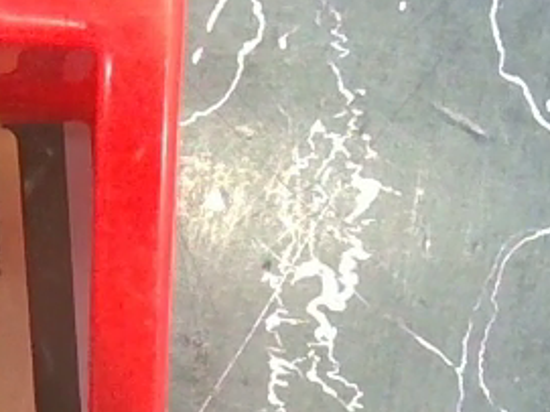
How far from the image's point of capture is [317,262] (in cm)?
21.8

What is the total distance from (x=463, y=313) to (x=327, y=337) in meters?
0.04

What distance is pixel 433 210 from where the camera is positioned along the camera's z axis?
22.5 cm

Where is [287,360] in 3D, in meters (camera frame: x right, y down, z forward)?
(0.003, 0.038, 0.216)

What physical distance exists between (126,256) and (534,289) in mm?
148

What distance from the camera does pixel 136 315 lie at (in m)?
0.11

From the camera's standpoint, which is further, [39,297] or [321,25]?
[321,25]

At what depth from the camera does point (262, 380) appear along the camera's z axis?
0.21m

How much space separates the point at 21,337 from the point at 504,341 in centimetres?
12.2

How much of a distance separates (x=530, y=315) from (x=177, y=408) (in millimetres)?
93

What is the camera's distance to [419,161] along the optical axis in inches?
8.80

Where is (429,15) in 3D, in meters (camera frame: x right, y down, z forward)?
(0.035, -0.044, 0.223)

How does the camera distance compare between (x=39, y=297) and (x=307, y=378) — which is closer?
(x=39, y=297)

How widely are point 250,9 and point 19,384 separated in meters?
0.10

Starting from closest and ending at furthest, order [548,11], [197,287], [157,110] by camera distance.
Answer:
1. [157,110]
2. [197,287]
3. [548,11]

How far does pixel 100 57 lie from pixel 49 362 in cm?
9.0

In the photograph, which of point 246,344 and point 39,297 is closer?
point 39,297

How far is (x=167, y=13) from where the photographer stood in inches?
4.33

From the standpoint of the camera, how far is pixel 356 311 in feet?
0.72

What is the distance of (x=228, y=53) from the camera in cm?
21.1

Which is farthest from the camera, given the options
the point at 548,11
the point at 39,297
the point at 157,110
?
the point at 548,11

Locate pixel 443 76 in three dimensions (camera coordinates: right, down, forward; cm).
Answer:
(3.9, -3.0, 22.5)

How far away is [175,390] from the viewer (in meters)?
0.21
